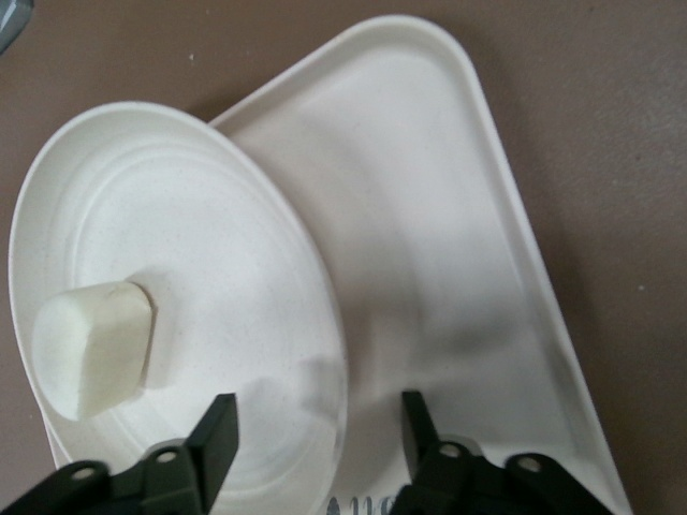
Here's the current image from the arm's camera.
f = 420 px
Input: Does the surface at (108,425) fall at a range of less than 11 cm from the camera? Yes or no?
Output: no
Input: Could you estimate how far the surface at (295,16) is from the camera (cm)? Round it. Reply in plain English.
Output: Depth: 17 cm.
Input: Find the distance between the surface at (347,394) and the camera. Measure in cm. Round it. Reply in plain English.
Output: Somewhere near 16 cm.
